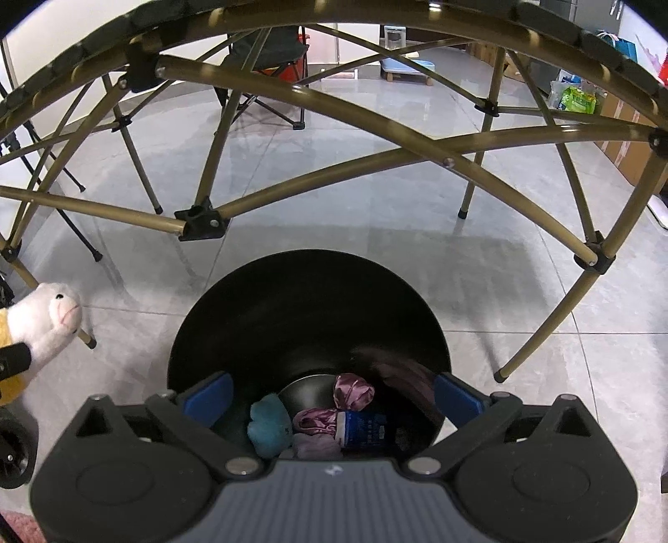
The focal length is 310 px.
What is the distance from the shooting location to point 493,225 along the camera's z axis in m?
0.703

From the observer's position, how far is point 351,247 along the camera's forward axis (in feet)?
2.150

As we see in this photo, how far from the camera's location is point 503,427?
0.228 feet

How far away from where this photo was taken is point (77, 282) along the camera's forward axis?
0.623m

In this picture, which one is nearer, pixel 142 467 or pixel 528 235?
pixel 142 467

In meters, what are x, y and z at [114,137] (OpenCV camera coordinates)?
(-1.217, -0.903, 1.203)

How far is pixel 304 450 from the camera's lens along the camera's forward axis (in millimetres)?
367

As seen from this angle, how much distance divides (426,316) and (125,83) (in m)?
0.291

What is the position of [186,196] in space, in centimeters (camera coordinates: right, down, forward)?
(-43.0, -30.4, 78.9)

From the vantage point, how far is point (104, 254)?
2.215 ft

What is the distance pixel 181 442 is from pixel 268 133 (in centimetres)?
115.1

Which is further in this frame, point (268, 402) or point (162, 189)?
point (162, 189)

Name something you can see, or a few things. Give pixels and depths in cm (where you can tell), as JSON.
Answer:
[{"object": "teal plush", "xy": [269, 425], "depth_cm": 38.0}, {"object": "bin", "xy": [309, 309], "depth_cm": 34.1}, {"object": "blue packet", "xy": [363, 428], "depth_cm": 39.8}, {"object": "pale purple plush", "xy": [315, 445], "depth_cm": 37.4}, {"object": "camp chair", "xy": [267, 70]}]

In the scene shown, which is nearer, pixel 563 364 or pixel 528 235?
pixel 563 364

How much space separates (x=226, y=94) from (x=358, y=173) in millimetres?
1186

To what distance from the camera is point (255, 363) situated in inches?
14.51

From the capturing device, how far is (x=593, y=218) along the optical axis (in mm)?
756

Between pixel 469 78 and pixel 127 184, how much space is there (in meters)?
2.239
